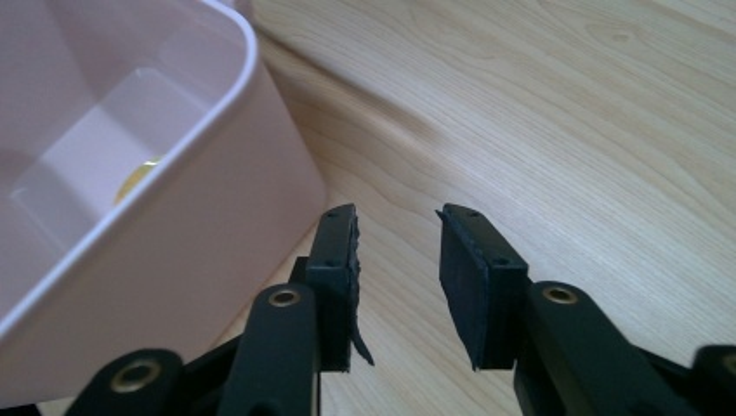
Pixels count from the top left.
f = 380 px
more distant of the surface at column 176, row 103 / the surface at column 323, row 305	the surface at column 176, row 103
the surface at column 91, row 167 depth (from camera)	0.27 metres
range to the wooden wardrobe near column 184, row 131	can't see any wooden wardrobe
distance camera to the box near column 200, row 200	0.14 metres
